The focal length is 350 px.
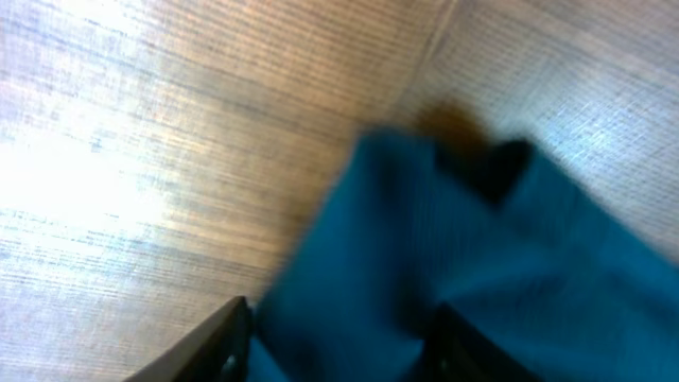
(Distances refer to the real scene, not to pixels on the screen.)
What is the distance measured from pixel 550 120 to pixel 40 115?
14.7 cm

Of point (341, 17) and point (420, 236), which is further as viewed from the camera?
point (420, 236)

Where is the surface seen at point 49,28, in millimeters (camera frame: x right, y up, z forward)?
(-70, 39, 82)

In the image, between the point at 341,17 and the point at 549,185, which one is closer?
the point at 341,17

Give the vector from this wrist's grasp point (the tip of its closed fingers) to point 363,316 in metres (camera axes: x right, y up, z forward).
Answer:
(0.008, -0.007, 0.016)

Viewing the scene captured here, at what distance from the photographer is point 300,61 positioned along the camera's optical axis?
0.301 ft

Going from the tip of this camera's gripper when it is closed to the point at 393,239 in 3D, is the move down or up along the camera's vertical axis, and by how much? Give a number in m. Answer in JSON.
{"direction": "up", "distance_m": 0.019}

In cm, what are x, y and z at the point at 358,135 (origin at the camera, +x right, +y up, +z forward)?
(0.5, 1.7, 10.3)

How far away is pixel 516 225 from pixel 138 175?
120 millimetres

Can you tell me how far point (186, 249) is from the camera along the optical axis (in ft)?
0.371

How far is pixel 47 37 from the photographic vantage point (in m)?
0.082

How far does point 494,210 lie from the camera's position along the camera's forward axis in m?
0.113

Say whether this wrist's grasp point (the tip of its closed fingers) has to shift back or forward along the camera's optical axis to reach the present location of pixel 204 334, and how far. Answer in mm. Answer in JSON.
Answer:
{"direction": "back", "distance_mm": 25}

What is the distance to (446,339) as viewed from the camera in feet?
0.249

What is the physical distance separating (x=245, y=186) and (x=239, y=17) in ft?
0.153

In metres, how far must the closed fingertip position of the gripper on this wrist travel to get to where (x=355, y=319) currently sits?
0.019

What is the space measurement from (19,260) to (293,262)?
3.37 inches

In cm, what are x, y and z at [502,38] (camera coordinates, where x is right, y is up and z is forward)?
(4.5, 4.3, 9.6)

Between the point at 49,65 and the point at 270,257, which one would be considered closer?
the point at 49,65

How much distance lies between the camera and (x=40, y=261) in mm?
108

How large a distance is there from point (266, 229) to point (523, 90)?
91 millimetres

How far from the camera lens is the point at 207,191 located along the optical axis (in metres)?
0.105

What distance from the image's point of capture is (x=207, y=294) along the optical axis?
0.122m

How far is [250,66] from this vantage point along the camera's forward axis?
0.298 feet

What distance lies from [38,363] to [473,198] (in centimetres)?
16.7
